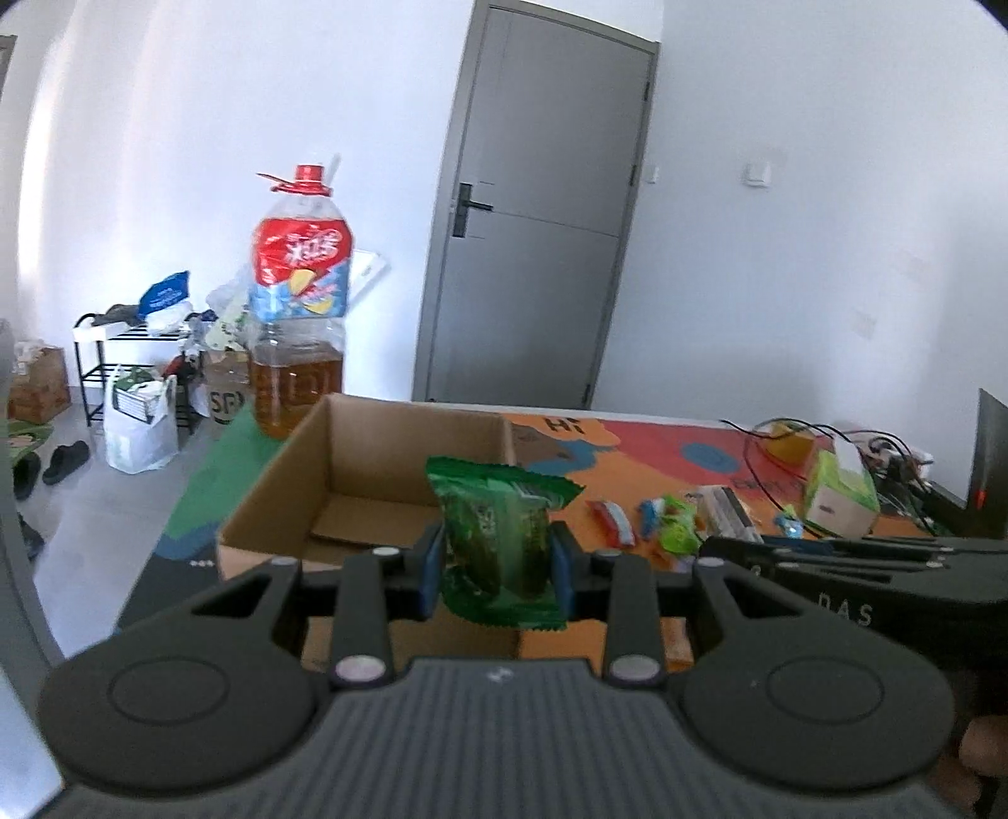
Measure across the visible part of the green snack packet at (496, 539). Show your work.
Actual size ~ 5.1 cm
Edges: (485, 623), (506, 465)
Apparent size = sqrt((506 - 485)**2 + (623 - 465)**2) = 159 px
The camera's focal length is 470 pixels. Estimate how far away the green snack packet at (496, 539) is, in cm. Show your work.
Depth = focal length * actual size / apparent size = 470 * 5.1 / 159 = 15.1 cm
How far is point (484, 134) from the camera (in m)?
1.684
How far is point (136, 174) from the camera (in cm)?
136.3
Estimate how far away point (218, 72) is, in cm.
127.4
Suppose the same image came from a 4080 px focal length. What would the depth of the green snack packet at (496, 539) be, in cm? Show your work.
Depth = focal length * actual size / apparent size = 4080 * 5.1 / 159 = 130.9 cm
